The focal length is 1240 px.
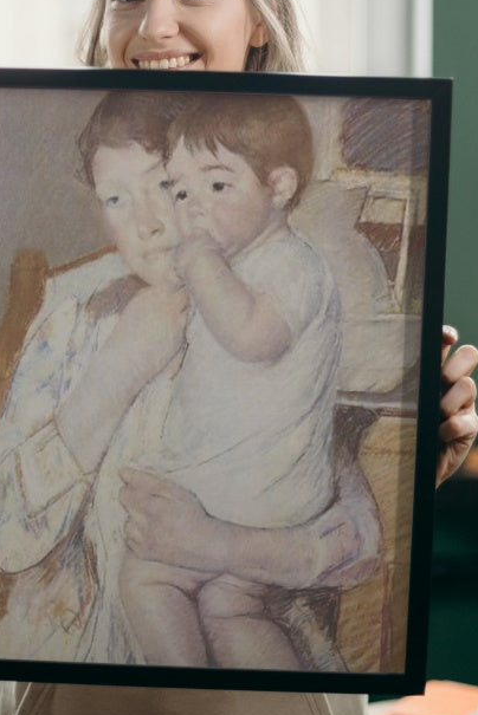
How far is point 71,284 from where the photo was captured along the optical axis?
968 mm

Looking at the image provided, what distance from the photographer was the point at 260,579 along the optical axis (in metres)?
0.99

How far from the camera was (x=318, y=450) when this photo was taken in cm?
98

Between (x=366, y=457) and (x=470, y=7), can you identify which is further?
(x=470, y=7)

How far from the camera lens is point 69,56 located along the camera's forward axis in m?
2.72

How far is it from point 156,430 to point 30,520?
124mm

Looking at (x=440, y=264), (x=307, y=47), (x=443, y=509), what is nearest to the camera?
(x=440, y=264)

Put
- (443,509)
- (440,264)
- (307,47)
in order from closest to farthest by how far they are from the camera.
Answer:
(440,264) < (307,47) < (443,509)

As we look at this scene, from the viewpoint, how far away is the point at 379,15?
2.68m

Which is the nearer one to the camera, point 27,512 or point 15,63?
point 27,512

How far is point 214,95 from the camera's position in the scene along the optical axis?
946mm

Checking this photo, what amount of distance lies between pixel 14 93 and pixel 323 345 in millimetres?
310

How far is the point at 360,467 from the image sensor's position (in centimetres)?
98

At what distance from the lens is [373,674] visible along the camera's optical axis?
99 cm

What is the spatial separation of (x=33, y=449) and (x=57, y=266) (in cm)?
15

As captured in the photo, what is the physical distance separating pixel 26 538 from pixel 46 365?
14 cm

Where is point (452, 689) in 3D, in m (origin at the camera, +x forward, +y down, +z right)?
(2.15, 0.56, 0.36)

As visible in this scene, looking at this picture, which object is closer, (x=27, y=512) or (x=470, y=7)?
(x=27, y=512)

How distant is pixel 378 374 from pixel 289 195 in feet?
0.51

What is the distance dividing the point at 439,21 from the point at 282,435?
72.6 inches

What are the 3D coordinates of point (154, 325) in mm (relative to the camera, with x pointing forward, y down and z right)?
(975, -25, -67)

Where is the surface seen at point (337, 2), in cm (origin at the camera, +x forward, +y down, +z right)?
(271, -78, 22)

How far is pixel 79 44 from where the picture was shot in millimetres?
1304
